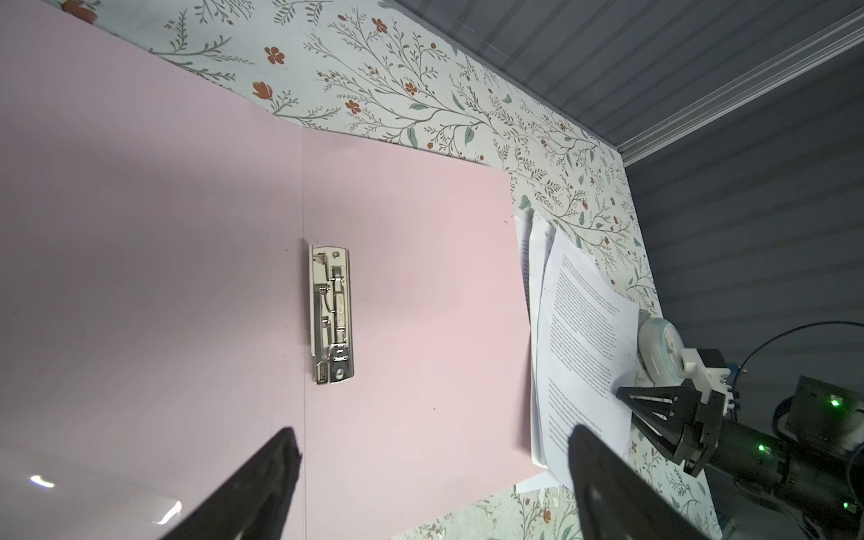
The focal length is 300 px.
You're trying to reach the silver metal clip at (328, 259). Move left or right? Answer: Left
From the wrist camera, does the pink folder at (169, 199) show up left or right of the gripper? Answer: Left
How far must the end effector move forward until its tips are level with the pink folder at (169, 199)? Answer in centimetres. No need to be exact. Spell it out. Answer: Fourteen centimetres
